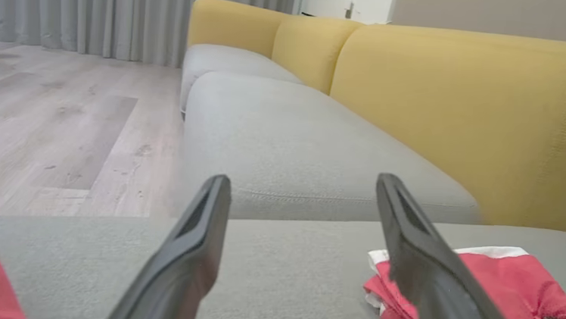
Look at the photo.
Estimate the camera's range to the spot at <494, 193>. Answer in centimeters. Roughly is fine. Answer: 75
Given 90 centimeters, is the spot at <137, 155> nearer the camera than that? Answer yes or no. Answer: No
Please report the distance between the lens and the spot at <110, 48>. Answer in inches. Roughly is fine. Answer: 127
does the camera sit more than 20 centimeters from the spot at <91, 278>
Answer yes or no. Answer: Yes
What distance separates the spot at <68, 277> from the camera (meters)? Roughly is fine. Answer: 0.28
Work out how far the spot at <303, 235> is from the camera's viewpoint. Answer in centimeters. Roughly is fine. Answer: 40
